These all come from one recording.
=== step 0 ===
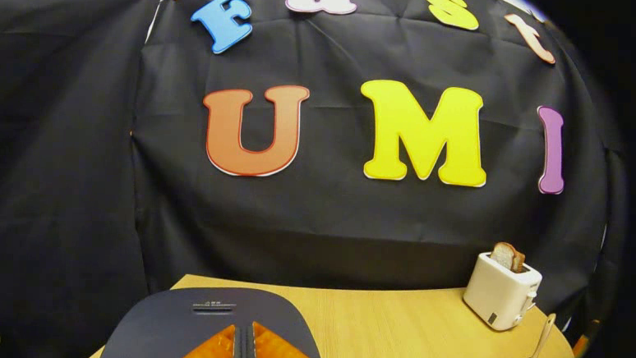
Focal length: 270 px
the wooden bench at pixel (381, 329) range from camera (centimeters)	46
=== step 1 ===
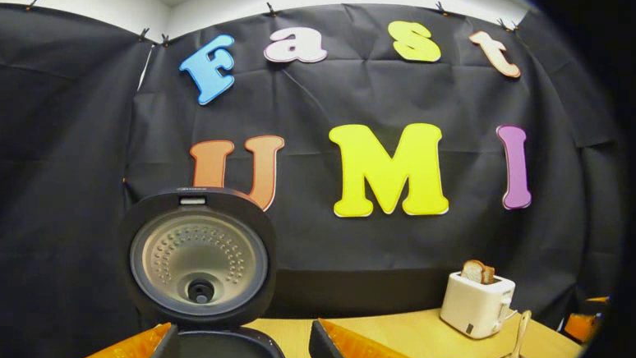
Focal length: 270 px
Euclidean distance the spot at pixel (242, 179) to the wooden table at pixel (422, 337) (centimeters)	71
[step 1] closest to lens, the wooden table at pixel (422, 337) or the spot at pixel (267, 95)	wooden table at pixel (422, 337)
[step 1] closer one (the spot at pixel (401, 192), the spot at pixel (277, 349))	spot at pixel (277, 349)
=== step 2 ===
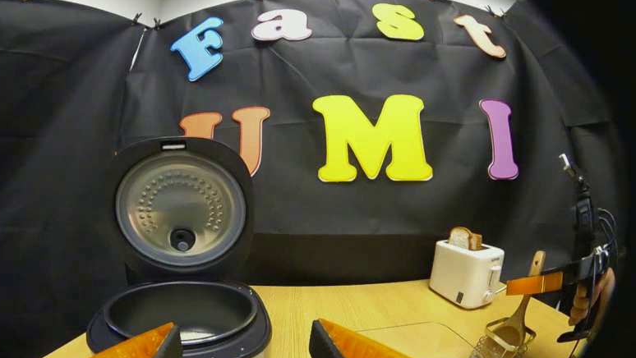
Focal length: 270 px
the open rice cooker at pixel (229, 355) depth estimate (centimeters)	16
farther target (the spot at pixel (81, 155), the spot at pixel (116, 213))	spot at pixel (81, 155)
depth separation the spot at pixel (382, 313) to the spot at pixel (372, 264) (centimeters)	20
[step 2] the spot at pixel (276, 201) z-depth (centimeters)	73
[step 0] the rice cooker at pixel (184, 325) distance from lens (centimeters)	20
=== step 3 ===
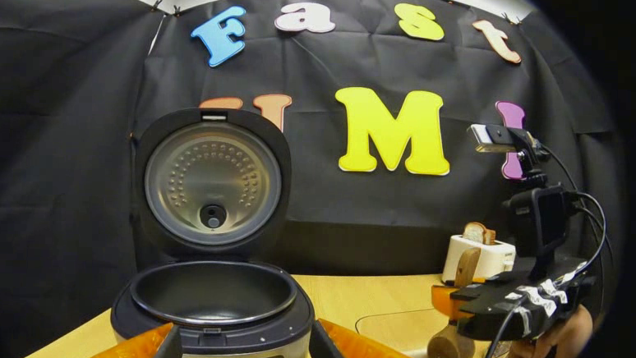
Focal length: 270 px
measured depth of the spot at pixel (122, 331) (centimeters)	13
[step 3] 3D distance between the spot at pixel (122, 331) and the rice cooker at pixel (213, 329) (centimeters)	8
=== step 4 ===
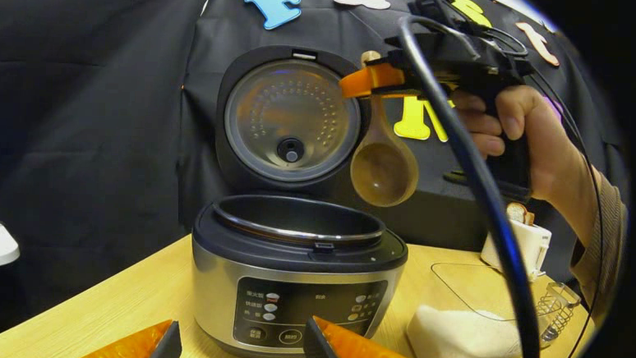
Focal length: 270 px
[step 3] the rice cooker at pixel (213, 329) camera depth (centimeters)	16
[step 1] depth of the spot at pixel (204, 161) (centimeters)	77
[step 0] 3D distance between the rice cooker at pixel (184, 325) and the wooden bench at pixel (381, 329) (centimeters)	43
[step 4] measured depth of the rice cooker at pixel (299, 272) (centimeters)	16
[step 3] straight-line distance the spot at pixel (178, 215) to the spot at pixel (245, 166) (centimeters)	12
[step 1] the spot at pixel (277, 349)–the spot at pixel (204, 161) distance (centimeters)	67
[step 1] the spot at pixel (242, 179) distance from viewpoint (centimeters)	76
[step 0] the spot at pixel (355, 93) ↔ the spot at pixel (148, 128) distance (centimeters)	62
